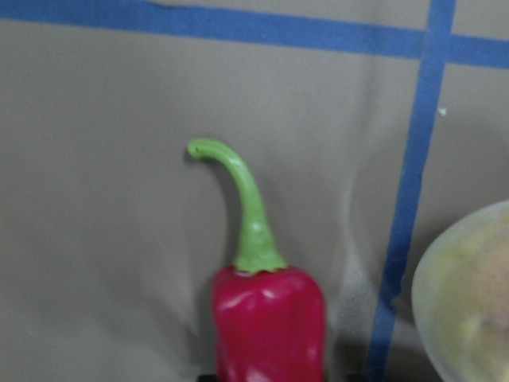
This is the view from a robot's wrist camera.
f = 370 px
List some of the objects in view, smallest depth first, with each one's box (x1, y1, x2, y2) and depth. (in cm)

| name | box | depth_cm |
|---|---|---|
| pale yellow round fruit | [412, 201, 509, 382] | 11.2 |
| red pepper | [188, 139, 325, 382] | 12.4 |

